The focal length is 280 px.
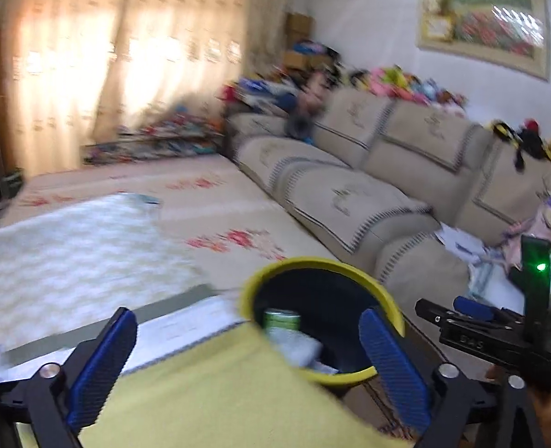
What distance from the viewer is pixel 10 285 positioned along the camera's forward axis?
22.9cm

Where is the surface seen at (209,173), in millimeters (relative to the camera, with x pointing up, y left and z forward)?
(386, 492, 2071)

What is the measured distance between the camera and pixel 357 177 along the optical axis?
148.6 centimetres

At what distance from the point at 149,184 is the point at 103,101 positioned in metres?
1.192

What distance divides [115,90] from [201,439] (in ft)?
9.200

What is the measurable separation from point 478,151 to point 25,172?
3526 mm

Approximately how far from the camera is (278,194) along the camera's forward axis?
1682 millimetres

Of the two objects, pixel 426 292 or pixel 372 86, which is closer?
pixel 426 292

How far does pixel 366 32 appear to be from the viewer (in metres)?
1.919

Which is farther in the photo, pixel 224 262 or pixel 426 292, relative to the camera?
pixel 224 262

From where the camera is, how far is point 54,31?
1475 mm

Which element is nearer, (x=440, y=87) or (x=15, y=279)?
(x=15, y=279)

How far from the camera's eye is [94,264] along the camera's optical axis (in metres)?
0.301

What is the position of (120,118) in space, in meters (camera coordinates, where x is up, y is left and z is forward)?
(1.031, 1.446, 2.278)

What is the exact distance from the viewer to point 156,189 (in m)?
1.739

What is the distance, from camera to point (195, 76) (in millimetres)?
2434

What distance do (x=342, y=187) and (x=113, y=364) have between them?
4.358 feet

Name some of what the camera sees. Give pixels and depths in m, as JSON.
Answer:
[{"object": "green can", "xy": [282, 321], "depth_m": 0.412}, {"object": "yellow-clothed table", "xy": [225, 447], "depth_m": 0.159}]
